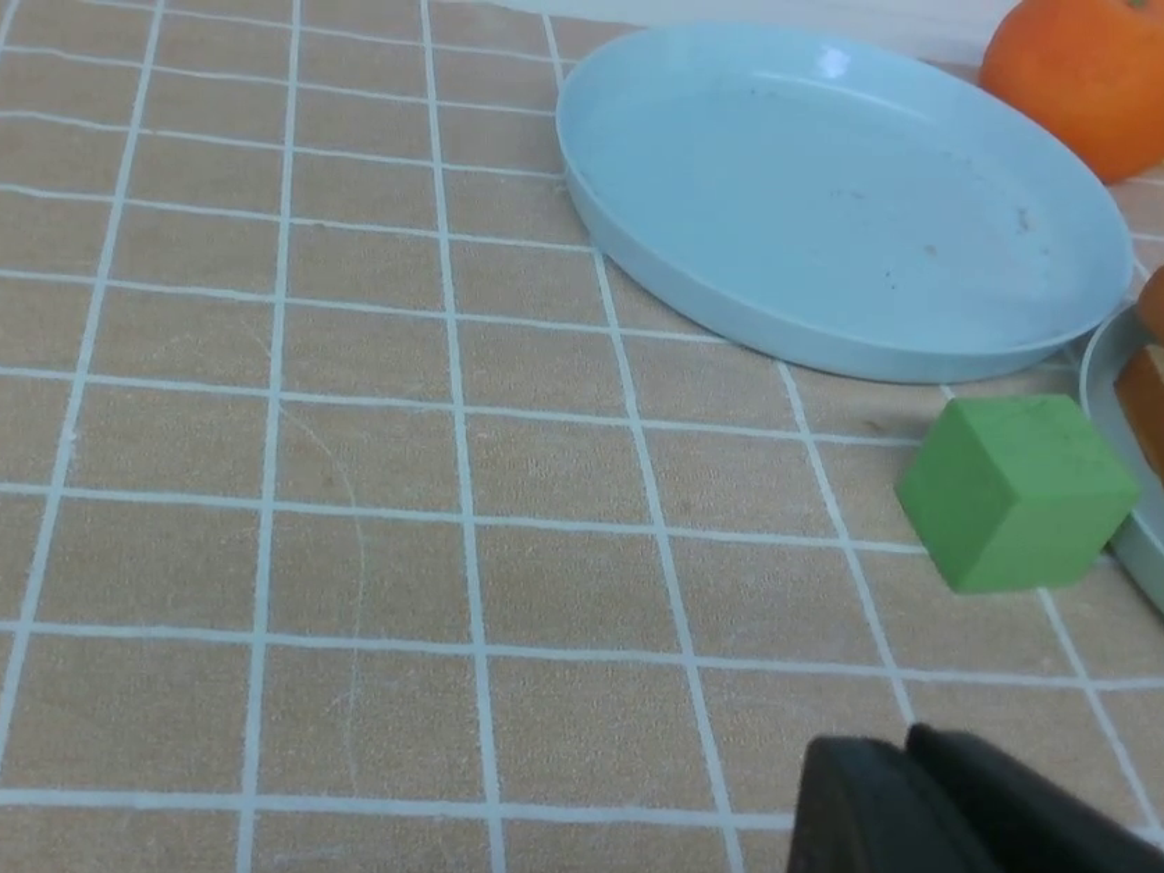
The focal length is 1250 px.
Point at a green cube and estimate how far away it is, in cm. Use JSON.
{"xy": [1020, 491], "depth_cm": 28.5}
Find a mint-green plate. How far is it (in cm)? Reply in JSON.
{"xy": [1149, 547], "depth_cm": 30.5}
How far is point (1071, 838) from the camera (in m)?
0.097
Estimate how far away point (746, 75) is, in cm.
46.0
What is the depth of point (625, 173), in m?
0.412
